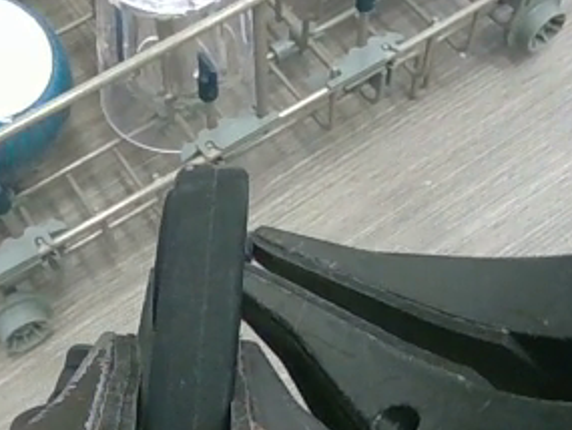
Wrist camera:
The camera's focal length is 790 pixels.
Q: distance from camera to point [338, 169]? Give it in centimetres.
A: It's about 44.7 cm away.
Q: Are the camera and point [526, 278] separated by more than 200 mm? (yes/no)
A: No.
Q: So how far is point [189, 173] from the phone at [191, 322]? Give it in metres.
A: Best guess: 0.025 m.
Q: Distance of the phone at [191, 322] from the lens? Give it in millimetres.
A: The camera is 110 mm from the phone at [191, 322].
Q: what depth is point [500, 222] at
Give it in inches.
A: It's 17.1 in away.
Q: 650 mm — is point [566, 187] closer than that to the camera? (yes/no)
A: Yes.
